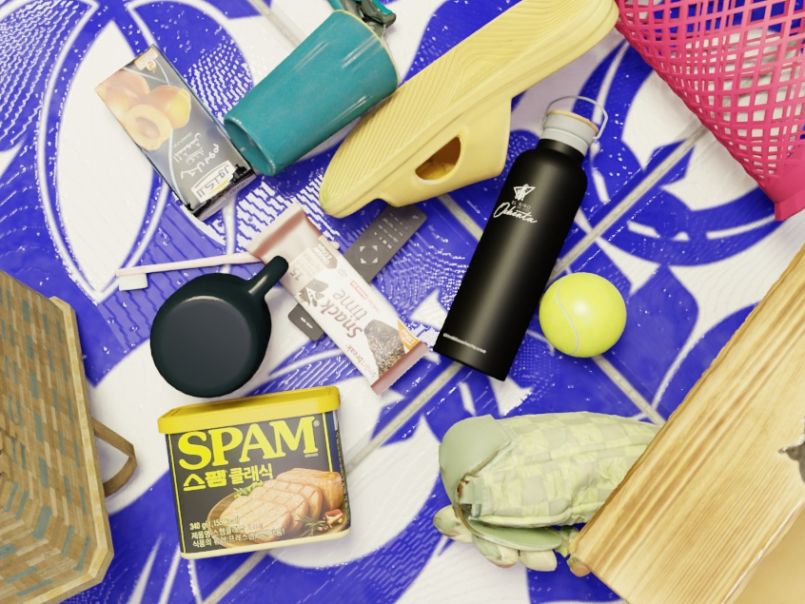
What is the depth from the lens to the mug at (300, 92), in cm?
66.5
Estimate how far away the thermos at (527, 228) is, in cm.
68.2
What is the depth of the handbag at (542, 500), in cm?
64.7
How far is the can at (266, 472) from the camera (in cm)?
66.5
